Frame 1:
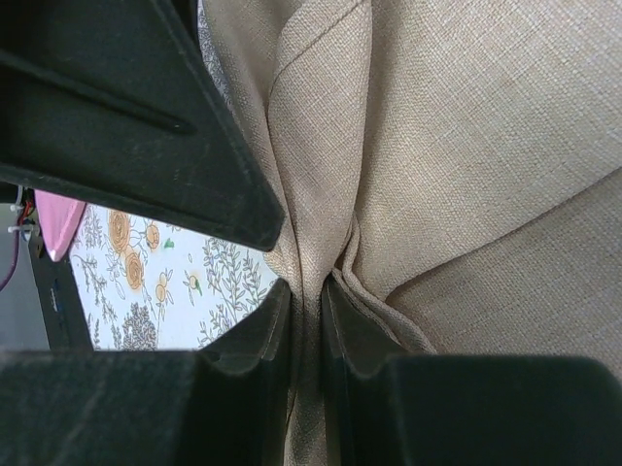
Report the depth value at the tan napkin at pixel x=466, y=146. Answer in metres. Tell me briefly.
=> About 0.121 m.
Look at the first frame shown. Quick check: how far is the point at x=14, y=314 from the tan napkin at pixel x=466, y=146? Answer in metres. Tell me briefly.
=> That's roughly 0.655 m.
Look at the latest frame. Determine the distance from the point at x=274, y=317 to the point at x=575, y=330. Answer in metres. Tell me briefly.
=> Just about 0.082 m.
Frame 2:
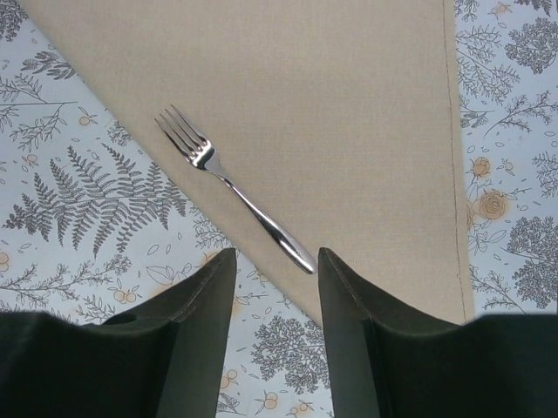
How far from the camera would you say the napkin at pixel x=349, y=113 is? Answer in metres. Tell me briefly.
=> Looks like 0.325 m.
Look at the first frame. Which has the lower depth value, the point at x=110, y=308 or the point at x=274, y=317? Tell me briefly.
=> That's the point at x=274, y=317.
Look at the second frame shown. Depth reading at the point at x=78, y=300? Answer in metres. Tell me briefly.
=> Roughly 0.298 m from the viewpoint.
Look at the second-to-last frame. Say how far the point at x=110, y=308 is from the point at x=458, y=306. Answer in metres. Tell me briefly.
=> Around 0.287 m, point to point.
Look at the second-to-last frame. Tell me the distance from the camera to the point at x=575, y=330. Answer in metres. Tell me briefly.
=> Somewhere near 0.103 m.
